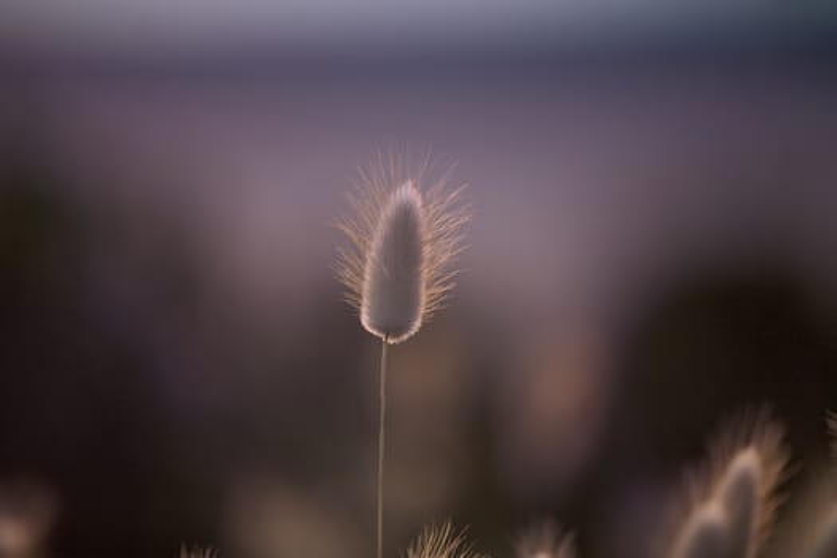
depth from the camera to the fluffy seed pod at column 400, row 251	25.9 centimetres
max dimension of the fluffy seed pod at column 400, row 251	3.0 centimetres
